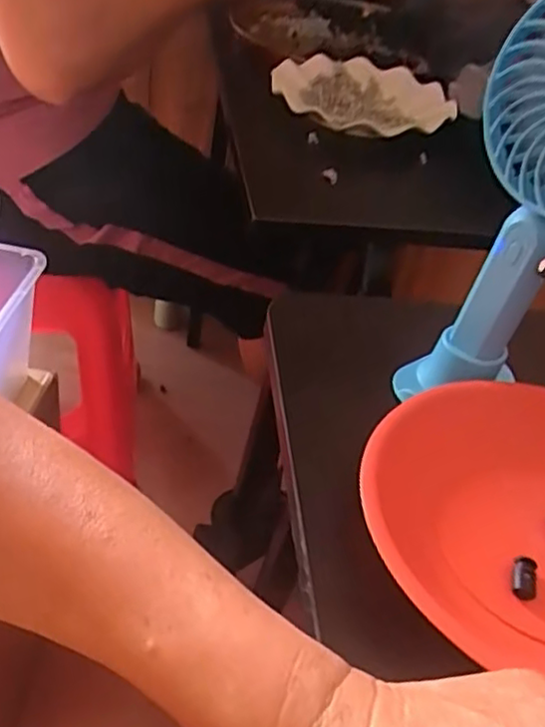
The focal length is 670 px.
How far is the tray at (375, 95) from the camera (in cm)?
70.3
